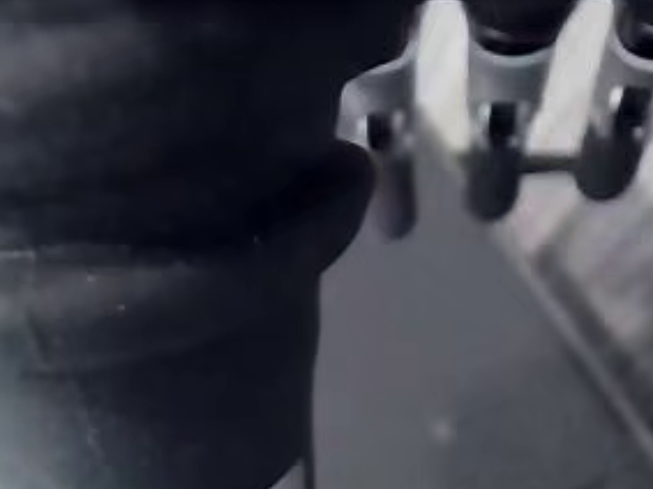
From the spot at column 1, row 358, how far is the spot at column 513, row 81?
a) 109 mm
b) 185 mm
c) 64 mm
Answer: a
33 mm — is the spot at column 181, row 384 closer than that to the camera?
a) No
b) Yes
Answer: a
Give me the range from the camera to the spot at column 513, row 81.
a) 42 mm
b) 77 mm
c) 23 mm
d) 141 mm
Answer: d
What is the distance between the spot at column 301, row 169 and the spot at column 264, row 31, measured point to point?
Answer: 15 mm.
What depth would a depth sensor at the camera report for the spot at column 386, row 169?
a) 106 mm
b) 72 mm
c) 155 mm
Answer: c
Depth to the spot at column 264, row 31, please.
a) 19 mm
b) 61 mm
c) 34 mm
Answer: b
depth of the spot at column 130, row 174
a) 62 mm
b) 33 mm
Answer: a
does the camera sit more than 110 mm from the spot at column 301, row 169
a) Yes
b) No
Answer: b
